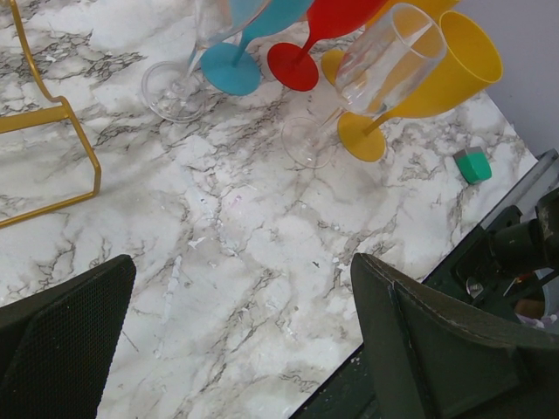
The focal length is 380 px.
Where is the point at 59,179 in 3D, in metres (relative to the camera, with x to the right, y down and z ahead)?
(-0.188, -0.026, 0.313)

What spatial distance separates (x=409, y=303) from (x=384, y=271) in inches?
0.88

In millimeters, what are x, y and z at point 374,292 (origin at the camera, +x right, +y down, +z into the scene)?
(30, 27, 123)

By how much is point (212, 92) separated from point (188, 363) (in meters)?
0.283

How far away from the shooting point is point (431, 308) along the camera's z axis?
0.089m

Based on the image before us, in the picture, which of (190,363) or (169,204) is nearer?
(190,363)

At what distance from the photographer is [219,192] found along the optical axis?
0.378 m

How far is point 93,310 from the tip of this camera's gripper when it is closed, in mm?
57

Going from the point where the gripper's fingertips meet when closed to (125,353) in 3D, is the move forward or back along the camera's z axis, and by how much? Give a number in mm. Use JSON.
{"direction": "forward", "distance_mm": 141}

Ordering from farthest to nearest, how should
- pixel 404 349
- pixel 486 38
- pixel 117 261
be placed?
pixel 486 38
pixel 117 261
pixel 404 349

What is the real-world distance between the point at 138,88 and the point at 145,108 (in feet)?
0.080

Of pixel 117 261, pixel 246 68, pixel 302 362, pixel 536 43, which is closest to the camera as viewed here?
pixel 117 261

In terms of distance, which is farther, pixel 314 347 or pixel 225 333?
pixel 314 347

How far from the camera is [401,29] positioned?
1.058 ft

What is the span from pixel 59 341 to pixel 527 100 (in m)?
0.822

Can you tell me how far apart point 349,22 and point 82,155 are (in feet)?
0.963

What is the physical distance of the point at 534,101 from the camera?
2.275 ft

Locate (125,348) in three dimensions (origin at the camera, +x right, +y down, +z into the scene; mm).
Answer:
(-122, 110, 290)

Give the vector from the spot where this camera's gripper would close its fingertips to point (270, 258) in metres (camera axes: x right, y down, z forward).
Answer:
(0.005, 0.029, 0.229)

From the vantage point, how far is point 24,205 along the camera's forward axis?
29.4 centimetres

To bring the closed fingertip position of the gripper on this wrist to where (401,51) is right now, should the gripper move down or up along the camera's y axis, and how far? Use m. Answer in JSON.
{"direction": "up", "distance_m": 0.144}

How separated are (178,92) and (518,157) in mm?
580

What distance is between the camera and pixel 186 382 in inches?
11.90

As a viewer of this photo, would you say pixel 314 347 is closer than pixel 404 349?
No

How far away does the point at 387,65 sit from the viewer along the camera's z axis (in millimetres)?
311

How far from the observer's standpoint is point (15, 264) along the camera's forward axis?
0.276 meters

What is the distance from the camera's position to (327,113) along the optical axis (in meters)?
0.491
